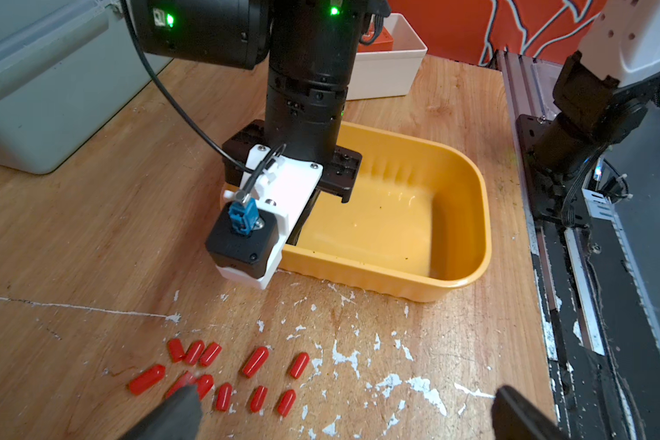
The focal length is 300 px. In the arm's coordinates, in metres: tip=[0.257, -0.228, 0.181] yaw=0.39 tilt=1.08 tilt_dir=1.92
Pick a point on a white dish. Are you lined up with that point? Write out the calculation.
White dish: at (391, 67)
Where the gripper would land if lowered vertically: (323, 431)
Error right in the image: about 0.083 m
Error up in the image: about 0.426 m
Image right, in the arm's axes = (cos(yaw), sin(yaw)) = (cos(0.39), sin(0.39)) = (0.925, 0.380)
Image up, in the arm's axes = (-sin(yaw), cos(yaw)) = (-0.380, 0.925)
Move = error right * image right + error up * image up = 0.083 * (0.925, 0.380) + 0.426 * (-0.380, 0.925) = (-0.085, 0.426) m
Target = tip + move = (0.257, -0.228) + (-0.085, 0.426) = (0.172, 0.198) m
Distance to move = sqrt((-0.085)^2 + 0.426^2) = 0.434 m
Lined up (within 0.02 m)? 0.434 >= 0.02, so no
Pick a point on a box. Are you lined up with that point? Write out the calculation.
Box: at (481, 214)
Where the gripper would land if lowered vertically: (323, 431)
Error right in the image: about 0.142 m
Error up in the image: about 0.162 m
Image right, in the arm's axes = (cos(yaw), sin(yaw)) = (cos(0.39), sin(0.39)) = (0.925, 0.380)
Image up, in the arm's axes = (-sin(yaw), cos(yaw)) = (-0.380, 0.925)
Move = error right * image right + error up * image up = 0.142 * (0.925, 0.380) + 0.162 * (-0.380, 0.925) = (0.070, 0.204) m
Target = tip + move = (0.257, -0.228) + (0.070, 0.204) = (0.327, -0.024) m
Distance to move = sqrt(0.070^2 + 0.204^2) = 0.216 m
Lined up (within 0.02 m)? 0.216 >= 0.02, so no
